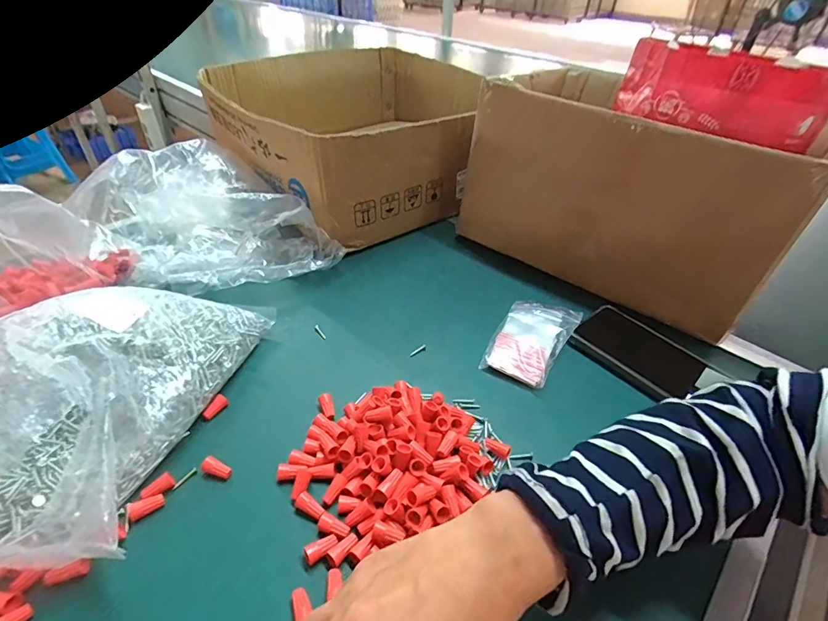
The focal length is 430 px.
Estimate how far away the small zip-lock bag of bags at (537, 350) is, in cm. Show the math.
Edges: (557, 306), (515, 380)
True size ≈ 9.0 cm
Apparent size = √((557 - 515)² + (380 - 306)²) = 85 px
Distance from the camera = focal length × true size / apparent size = 430 × 9.0 / 85 = 45.5 cm
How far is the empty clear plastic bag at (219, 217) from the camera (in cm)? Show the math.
Edges: (63, 204), (342, 256)
True size ≈ 36.0 cm
Apparent size = √((342 - 63)² + (256 - 204)²) = 284 px
Distance from the camera = focal length × true size / apparent size = 430 × 36.0 / 284 = 54.5 cm
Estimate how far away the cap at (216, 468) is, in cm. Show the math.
Edges: (202, 461), (228, 478)
True size ≈ 2.5 cm
Apparent size = √((228 - 202)² + (478 - 461)²) = 31 px
Distance from the camera = focal length × true size / apparent size = 430 × 2.5 / 31 = 34.7 cm
